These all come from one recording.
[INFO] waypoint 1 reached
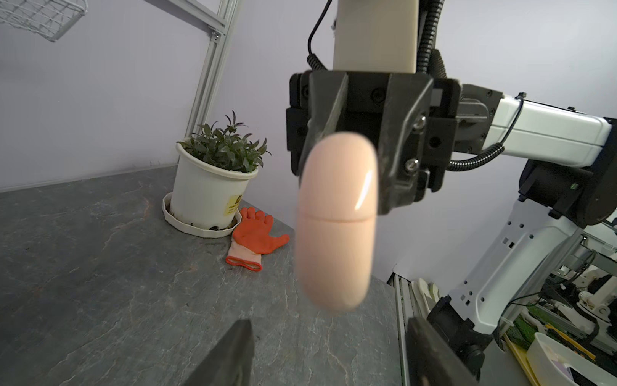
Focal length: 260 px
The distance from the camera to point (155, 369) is 31.0 cm.
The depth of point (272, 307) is 45.6 cm.
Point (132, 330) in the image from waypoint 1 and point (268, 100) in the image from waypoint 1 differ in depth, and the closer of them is point (132, 330) in the image from waypoint 1.
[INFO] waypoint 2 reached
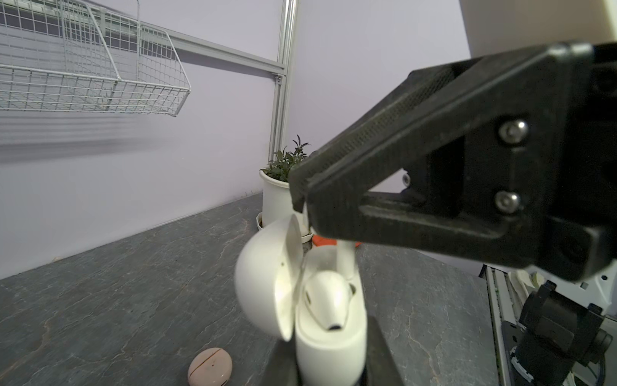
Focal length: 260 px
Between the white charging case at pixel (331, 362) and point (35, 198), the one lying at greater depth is point (35, 198).
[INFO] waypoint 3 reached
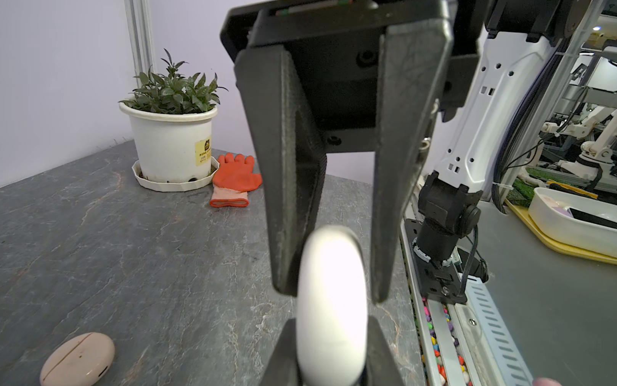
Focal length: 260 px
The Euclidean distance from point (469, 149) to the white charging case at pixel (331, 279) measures 36.3 cm.
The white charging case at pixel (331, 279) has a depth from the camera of 7.2 cm.
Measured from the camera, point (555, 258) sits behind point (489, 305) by 12.3 cm.
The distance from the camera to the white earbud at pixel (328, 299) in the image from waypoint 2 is 7.1 cm.
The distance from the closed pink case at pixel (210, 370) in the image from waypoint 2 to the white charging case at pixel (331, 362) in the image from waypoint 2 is 32.4 cm.
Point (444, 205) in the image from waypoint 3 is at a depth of 37.7 cm.
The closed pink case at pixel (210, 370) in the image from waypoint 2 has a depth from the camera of 32.0 cm.
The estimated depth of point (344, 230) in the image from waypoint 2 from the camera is 7.6 cm.
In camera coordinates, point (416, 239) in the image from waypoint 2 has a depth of 8.1 cm.
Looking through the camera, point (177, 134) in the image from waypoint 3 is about 48.9 cm away.
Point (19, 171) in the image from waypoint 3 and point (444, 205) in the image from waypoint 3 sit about 76.6 cm from each other.
